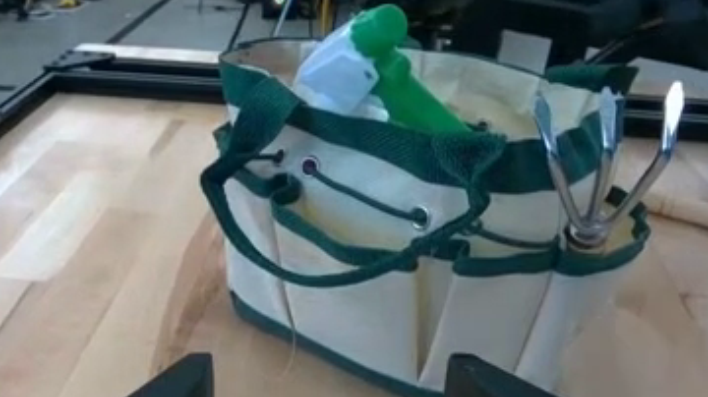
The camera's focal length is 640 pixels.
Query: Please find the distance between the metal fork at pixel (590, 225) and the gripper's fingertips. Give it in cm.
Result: Close to 16.5 cm.
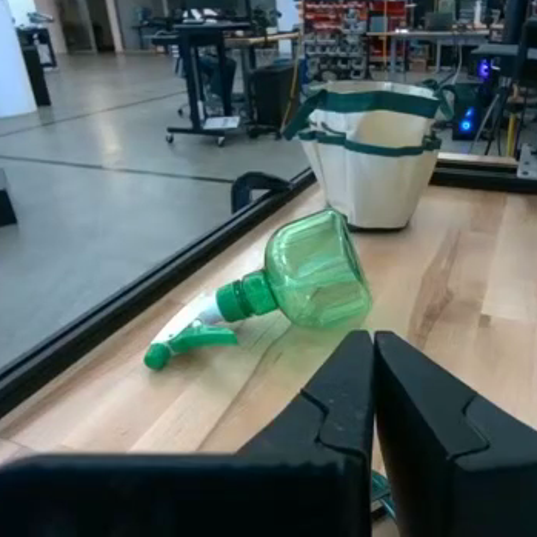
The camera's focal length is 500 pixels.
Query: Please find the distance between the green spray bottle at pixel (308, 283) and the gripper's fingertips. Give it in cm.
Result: Close to 26.2 cm.
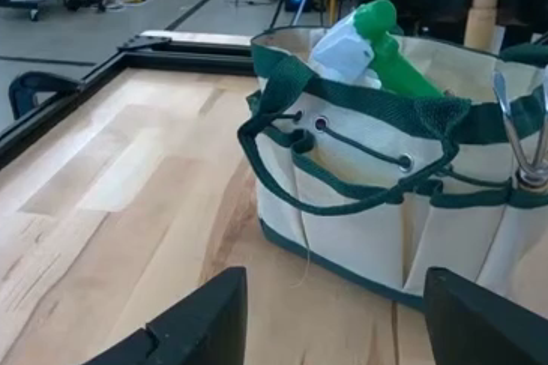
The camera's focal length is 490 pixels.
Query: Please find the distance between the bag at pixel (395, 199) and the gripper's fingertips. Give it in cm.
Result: Close to 15.7 cm.
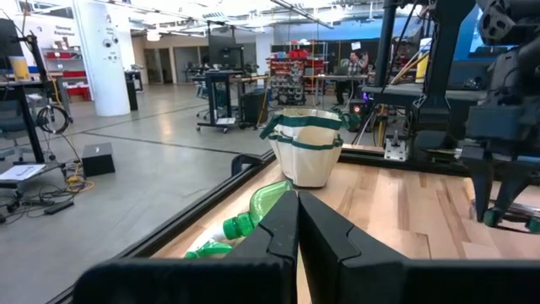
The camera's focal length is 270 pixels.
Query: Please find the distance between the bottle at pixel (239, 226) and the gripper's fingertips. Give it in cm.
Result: Close to 30.2 cm.
